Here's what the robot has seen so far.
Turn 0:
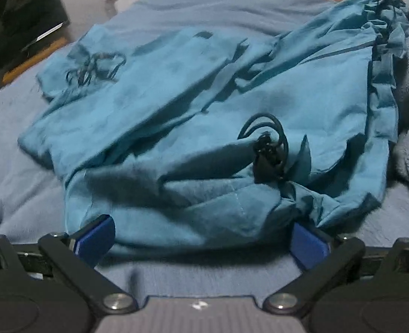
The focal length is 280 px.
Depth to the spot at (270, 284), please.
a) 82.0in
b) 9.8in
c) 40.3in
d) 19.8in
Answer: b
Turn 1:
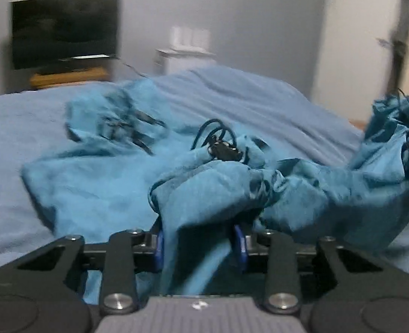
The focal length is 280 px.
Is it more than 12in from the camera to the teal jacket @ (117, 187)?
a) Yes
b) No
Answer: a
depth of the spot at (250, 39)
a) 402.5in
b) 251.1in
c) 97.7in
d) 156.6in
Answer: c
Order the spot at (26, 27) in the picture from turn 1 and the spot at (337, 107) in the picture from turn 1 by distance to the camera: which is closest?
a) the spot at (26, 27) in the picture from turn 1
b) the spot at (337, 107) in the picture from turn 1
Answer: a
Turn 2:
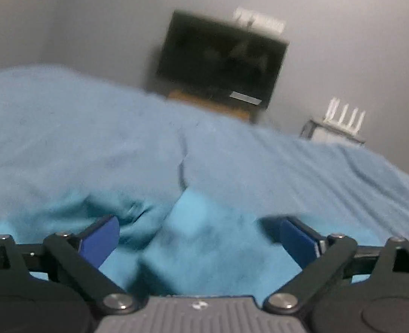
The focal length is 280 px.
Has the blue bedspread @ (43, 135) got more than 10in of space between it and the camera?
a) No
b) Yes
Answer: b
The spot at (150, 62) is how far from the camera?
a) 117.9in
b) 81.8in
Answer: b
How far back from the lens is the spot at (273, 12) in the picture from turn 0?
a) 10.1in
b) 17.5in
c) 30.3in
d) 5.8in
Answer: c
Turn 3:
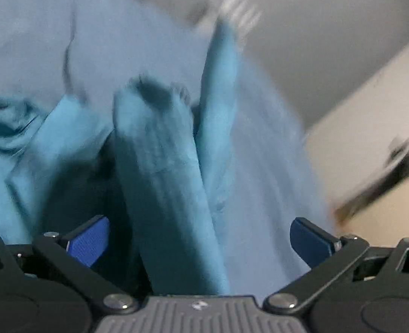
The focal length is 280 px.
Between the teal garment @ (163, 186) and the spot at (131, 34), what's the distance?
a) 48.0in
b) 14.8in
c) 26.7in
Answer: c
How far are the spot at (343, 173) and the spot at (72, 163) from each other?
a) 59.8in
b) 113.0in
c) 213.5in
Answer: b
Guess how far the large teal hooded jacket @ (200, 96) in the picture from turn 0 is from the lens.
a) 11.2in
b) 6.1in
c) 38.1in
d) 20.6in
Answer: d
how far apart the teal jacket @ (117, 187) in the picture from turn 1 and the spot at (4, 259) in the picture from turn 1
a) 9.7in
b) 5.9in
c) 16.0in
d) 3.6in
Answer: a
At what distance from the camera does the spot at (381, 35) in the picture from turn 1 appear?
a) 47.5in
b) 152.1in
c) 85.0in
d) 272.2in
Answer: c
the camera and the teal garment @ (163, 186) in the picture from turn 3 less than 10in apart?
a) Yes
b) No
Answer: a
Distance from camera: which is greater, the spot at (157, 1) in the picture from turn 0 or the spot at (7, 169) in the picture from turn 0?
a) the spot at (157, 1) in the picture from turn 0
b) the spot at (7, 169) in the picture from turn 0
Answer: a
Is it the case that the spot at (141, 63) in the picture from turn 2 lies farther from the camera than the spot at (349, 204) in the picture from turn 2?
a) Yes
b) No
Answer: a
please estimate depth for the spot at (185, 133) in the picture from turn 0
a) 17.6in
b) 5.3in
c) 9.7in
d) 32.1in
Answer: a
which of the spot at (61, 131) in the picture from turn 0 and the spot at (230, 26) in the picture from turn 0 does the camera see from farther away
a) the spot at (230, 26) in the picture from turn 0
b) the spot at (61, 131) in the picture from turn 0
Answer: a
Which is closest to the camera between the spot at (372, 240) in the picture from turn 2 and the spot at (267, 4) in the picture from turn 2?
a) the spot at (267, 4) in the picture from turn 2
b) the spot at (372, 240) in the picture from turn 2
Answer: b
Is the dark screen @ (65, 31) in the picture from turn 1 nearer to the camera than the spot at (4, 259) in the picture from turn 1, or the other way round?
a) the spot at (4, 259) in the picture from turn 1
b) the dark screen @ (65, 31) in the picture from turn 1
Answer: a
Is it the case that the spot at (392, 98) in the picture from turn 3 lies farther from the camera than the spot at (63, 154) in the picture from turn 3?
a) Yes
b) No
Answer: a
